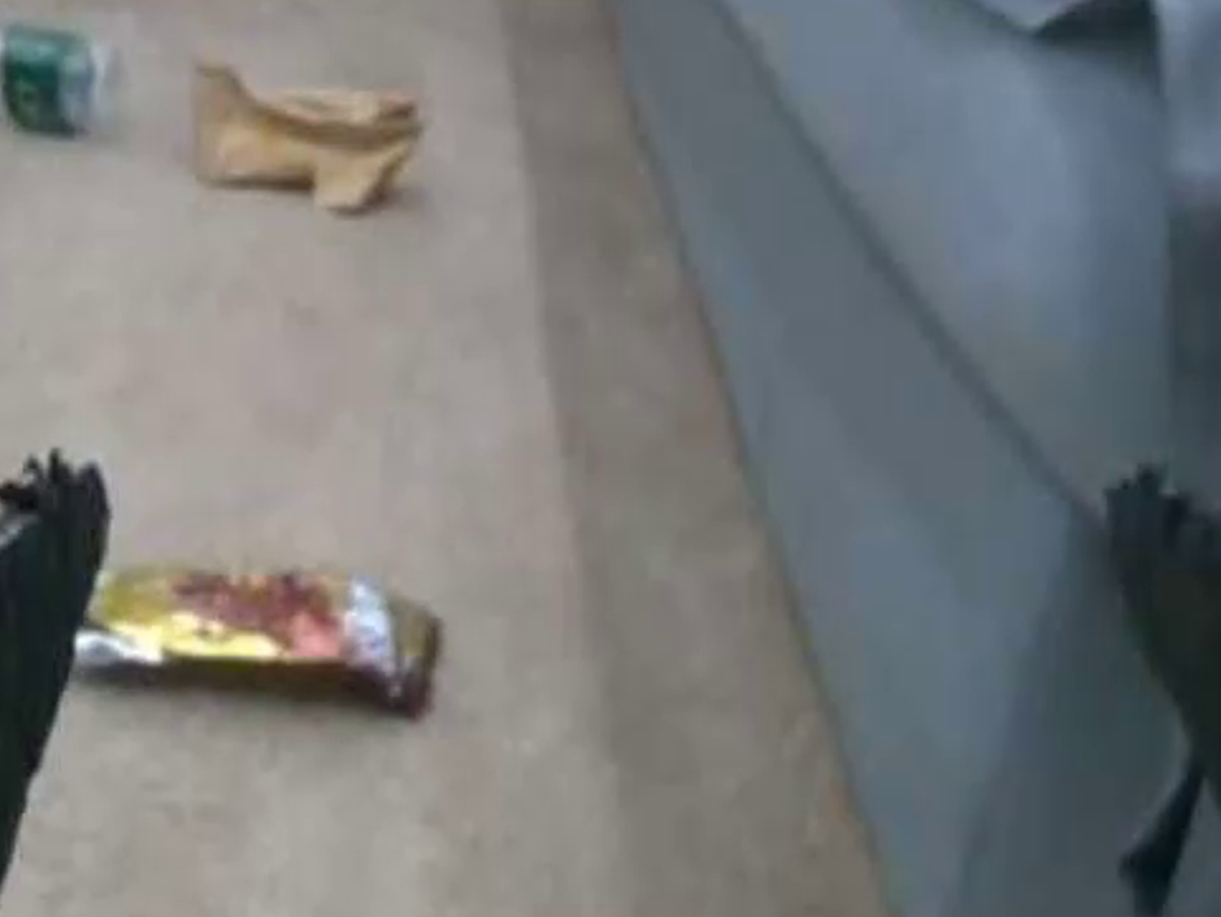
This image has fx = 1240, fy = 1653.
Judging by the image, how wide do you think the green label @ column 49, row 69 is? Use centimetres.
7.2 centimetres
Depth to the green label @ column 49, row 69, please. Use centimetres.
99.5 centimetres
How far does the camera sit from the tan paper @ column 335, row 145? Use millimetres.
1003 millimetres
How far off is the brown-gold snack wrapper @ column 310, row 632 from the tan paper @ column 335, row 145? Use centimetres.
51.6 centimetres
